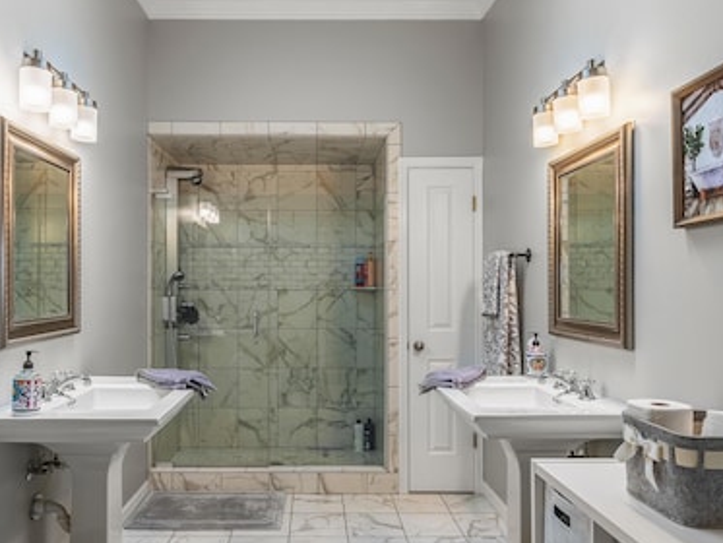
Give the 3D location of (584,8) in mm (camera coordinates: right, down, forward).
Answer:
(884, -1050, 2690)

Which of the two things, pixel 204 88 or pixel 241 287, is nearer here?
pixel 204 88

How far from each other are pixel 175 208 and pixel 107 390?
2.37 meters

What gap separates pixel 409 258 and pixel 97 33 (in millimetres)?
2141

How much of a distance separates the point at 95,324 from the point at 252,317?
2.00 meters

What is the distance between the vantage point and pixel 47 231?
246 centimetres

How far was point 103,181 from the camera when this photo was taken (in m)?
3.18

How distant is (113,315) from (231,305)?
1697mm

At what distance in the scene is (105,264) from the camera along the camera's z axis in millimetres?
3210

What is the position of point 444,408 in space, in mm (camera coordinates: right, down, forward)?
(507, 847, 4049)

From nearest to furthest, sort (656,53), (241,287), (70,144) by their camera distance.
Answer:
(656,53) < (70,144) < (241,287)

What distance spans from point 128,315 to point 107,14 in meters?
1.59

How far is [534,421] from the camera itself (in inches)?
90.8

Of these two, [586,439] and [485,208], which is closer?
[586,439]

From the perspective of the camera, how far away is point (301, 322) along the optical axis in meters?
5.05

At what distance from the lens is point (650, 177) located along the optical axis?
7.30 ft

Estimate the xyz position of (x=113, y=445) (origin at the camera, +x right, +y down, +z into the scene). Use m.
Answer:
(-0.84, 0.59, 2.13)

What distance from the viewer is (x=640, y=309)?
7.44ft

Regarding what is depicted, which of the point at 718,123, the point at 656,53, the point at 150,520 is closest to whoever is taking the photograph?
the point at 718,123

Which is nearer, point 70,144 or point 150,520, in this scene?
point 70,144

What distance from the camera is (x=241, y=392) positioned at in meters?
5.00

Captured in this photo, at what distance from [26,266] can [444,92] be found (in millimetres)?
2757

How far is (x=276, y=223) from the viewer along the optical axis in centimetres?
503
